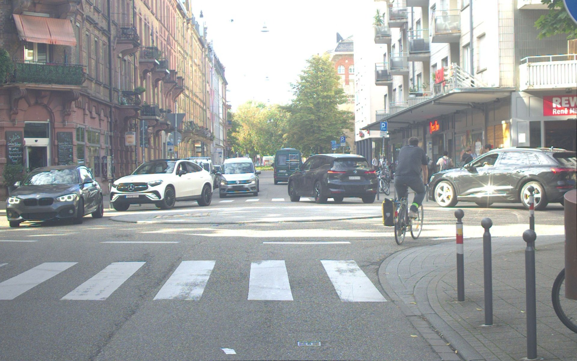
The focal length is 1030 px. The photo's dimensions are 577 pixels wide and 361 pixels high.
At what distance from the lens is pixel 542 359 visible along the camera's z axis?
7089mm

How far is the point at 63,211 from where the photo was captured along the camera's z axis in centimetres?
2422

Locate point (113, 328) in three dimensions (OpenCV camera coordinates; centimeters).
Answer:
(-157, 136, 937)

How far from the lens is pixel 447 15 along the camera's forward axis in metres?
47.0

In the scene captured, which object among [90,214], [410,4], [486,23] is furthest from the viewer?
[410,4]

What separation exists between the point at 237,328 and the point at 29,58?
3309cm

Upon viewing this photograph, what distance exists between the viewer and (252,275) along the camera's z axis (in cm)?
1326

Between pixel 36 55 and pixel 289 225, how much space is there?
892 inches

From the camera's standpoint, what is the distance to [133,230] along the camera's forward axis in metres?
21.4

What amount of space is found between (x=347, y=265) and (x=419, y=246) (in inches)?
126

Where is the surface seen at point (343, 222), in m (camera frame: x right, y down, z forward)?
(1.24, 0.98, 22.46)

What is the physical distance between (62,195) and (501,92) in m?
16.7

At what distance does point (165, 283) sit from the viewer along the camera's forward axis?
12443mm

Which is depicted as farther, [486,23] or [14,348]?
[486,23]

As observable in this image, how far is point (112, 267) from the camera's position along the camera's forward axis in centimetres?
1429

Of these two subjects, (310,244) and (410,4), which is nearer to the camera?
(310,244)

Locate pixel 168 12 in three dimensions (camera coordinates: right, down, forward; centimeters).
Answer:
(-870, -1199, 7581)

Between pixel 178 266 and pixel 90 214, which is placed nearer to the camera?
pixel 178 266

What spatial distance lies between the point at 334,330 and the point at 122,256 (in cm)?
737

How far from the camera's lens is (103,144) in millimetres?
47587

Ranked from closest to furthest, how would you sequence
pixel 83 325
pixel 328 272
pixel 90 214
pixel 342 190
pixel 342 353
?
pixel 342 353, pixel 83 325, pixel 328 272, pixel 90 214, pixel 342 190

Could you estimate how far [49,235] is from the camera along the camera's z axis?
20.7 m

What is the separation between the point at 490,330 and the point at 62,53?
34701 mm
